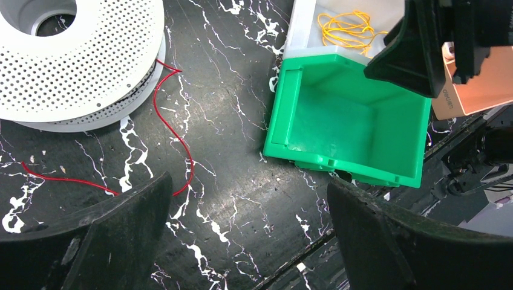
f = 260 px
Would shoving the white perforated spool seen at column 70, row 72 leftward bring it closer to the middle of the picture?
Answer:
no
Which direction in the picture, right or left, would the white perforated spool travel if it were pushed directly away from the gripper?
Answer:
left
Tapping the green bin seen at column 348, row 126 on its right edge sends it which way, away from the centre or toward the centre of the image?
Answer:
toward the centre
